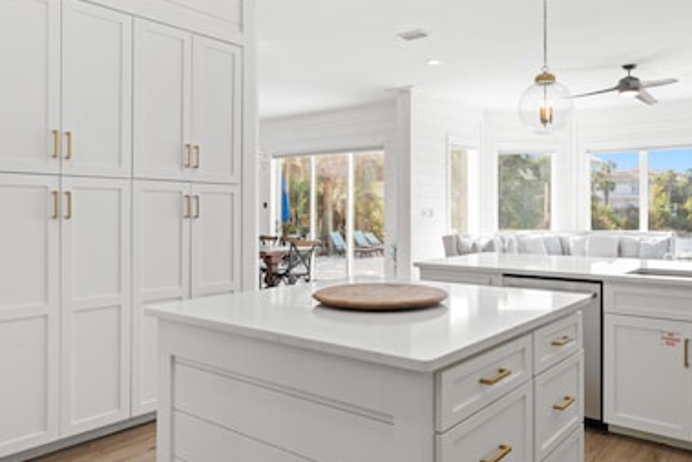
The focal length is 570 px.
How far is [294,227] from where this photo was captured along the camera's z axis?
9418 millimetres

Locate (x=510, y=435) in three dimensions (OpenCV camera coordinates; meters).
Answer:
(0.46, 0.57, 1.58)

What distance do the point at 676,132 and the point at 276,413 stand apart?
7.65 metres

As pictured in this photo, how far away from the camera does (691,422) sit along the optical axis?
8.37 ft

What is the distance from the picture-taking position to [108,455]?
281 cm

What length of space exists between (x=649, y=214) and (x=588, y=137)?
4.58 ft

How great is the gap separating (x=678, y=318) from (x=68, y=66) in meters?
3.11

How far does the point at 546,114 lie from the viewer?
358 centimetres

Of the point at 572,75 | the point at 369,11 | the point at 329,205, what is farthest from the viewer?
the point at 329,205

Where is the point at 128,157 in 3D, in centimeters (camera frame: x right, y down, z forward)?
(-110, -38, 300)

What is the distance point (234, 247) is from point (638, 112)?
6610mm

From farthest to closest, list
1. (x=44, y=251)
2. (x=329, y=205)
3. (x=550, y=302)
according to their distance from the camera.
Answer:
(x=329, y=205)
(x=44, y=251)
(x=550, y=302)

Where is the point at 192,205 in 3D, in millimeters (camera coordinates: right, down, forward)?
(-847, -149, 3272)

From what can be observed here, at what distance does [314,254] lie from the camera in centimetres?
828

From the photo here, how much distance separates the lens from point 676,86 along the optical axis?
6.48 metres

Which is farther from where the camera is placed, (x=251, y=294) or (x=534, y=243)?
(x=534, y=243)

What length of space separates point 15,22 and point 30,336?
4.59 ft

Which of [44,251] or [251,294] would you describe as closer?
[251,294]

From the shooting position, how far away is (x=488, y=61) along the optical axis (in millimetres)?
5689

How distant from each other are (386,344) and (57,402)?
209 centimetres

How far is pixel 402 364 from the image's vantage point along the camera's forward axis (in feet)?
4.09

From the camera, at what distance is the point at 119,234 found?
2.99m

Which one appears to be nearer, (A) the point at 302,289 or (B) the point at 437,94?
(A) the point at 302,289
